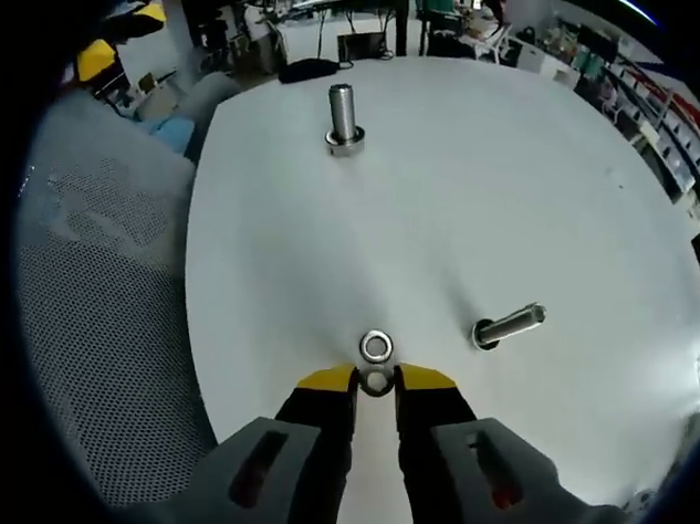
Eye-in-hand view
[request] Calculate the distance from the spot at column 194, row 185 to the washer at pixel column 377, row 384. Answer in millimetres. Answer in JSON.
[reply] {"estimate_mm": 272}
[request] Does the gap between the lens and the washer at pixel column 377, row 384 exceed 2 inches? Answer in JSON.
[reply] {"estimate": true}
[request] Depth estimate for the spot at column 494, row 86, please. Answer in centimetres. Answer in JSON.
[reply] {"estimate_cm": 28.5}
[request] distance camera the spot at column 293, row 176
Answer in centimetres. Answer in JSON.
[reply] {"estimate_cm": 19.4}
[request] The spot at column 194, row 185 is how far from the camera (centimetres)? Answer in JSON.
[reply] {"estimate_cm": 21.8}
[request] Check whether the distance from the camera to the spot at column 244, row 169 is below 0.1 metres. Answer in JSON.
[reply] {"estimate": false}
